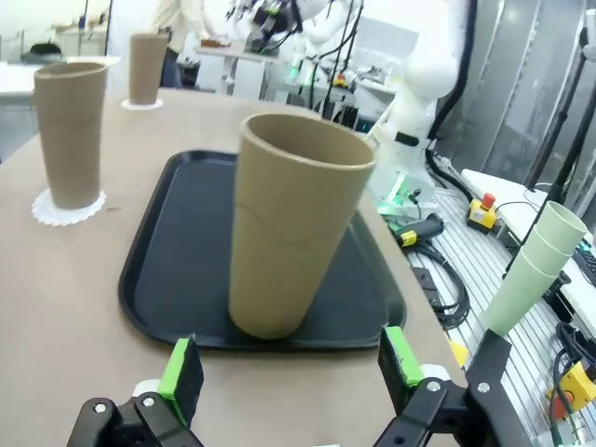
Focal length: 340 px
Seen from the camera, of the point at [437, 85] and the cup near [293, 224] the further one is the point at [437, 85].
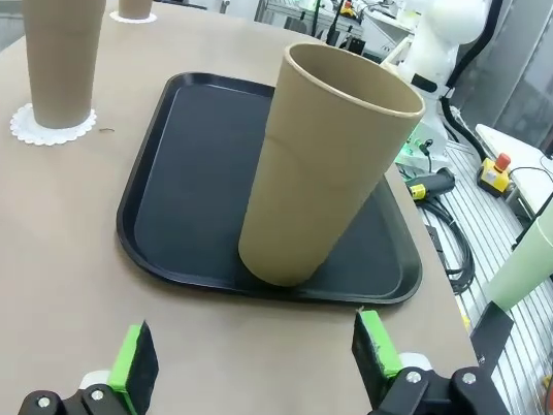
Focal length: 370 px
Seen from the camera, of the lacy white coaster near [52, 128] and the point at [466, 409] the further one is the lacy white coaster near [52, 128].
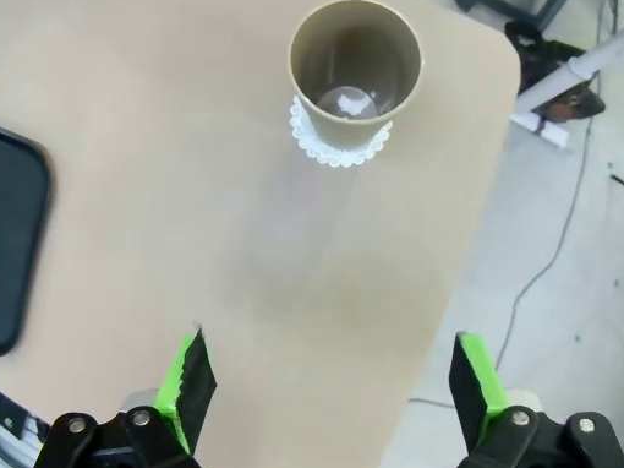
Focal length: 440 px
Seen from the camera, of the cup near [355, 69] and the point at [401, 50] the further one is the cup near [355, 69].
